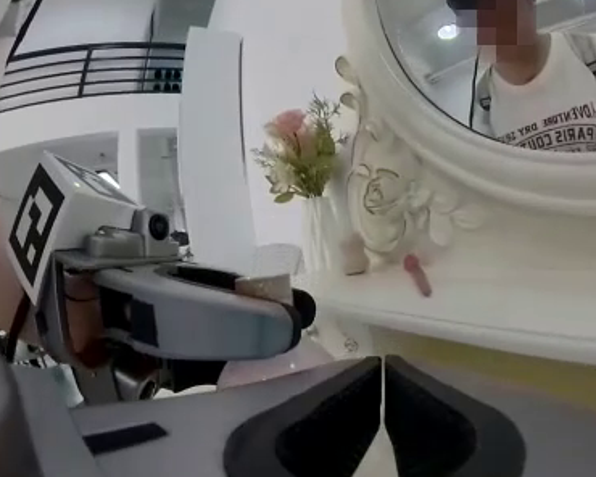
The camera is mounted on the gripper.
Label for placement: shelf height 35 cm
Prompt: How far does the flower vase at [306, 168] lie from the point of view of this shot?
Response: 0.404 metres.

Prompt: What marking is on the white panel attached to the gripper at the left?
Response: A black and white square marker

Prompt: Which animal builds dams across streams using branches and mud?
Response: A beaver

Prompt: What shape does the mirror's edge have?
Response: Curved and rounded

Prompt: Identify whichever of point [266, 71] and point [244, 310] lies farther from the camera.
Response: Point [266, 71].

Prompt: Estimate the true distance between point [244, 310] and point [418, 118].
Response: 0.246 metres.

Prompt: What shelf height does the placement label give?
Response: The label gives a shelf height of 35 cm.

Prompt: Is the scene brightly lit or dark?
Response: The scene is brightly lit.

